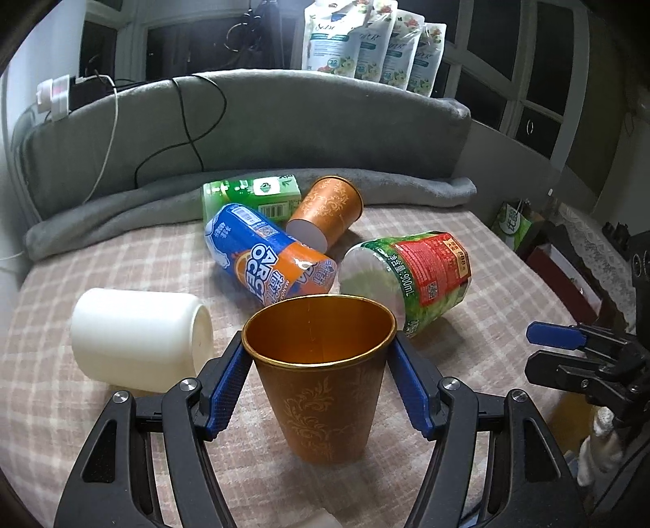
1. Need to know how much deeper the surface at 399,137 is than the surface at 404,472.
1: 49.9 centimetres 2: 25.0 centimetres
2
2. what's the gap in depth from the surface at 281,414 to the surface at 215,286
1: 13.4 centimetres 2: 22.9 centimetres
1
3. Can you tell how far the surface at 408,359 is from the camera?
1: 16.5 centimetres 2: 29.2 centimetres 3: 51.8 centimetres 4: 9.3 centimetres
4
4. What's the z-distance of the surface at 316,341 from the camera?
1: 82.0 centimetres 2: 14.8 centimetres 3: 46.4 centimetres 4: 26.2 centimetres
2
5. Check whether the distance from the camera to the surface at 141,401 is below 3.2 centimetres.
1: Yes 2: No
2
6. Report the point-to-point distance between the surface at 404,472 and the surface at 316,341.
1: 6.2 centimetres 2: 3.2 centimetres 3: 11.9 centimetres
3
